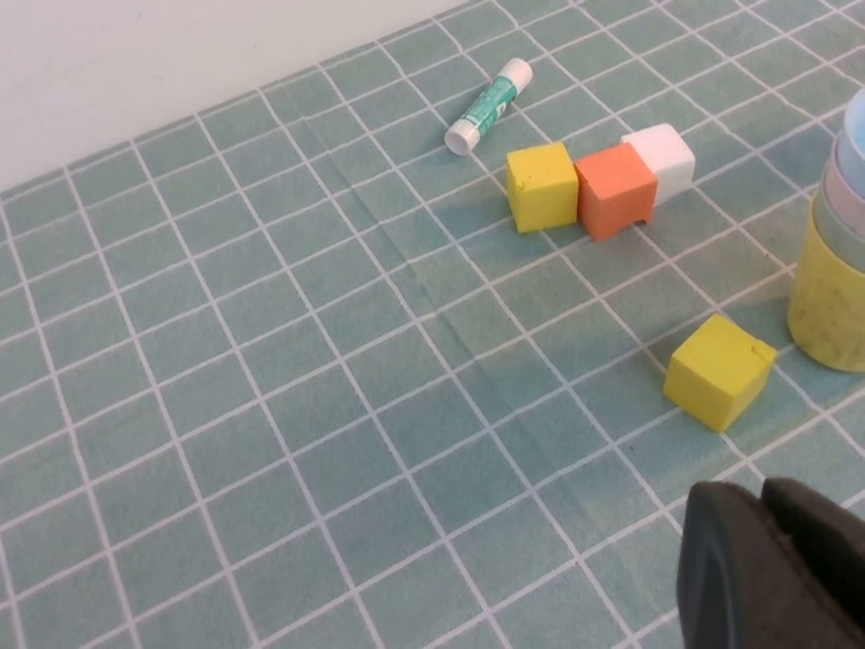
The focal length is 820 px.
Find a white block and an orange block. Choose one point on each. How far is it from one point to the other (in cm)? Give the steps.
White block: pixel (658, 145), depth ≈ 48.0 cm
Orange block: pixel (616, 183), depth ≈ 45.6 cm
Gap in the image plane ≈ 3.9 cm
Depth gap = 48.0 - 45.6 = 2.4 cm
Distance = √(gap in the image plane² + depth gap²) = √(3.9² + 2.4²) = 4.6 cm
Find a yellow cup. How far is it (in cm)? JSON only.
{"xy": [827, 303], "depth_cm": 38.0}
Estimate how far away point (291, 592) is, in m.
0.376
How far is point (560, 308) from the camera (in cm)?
45.4
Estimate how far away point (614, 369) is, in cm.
42.9
